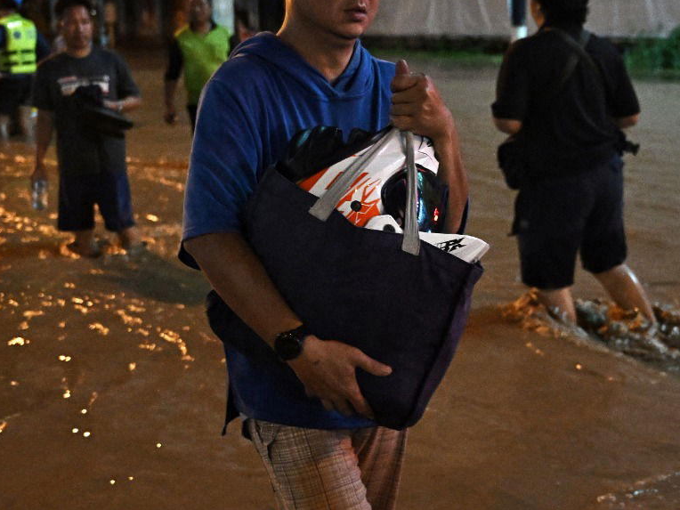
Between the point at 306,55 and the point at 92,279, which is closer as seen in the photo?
the point at 306,55

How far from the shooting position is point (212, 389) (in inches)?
210

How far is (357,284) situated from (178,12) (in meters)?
43.5

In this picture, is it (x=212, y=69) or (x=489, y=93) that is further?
(x=489, y=93)

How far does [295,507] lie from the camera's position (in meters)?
2.55

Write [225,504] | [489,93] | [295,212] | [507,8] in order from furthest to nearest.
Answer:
[507,8] → [489,93] → [225,504] → [295,212]

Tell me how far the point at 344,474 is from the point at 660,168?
9390 mm

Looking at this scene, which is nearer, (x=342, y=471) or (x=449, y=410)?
(x=342, y=471)

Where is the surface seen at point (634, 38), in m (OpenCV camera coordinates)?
(6.41, -4.70, 25.86)

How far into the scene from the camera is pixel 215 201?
2370mm

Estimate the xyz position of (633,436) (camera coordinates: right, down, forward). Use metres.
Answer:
(1.18, 0.73, 4.71)

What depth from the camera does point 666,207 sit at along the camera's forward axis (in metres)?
9.48

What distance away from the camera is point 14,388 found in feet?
17.6

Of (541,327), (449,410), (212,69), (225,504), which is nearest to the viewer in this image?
(225,504)

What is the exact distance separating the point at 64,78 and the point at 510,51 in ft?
11.2

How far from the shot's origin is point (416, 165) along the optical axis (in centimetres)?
240

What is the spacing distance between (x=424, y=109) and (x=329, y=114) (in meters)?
0.25

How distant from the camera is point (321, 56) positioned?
2534 millimetres

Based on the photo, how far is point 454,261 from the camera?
233 centimetres

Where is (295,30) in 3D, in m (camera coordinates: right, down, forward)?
(-0.10, -0.48, 2.54)

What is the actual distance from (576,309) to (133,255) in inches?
125

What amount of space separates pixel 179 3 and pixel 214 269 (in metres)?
42.8

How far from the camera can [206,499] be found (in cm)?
412
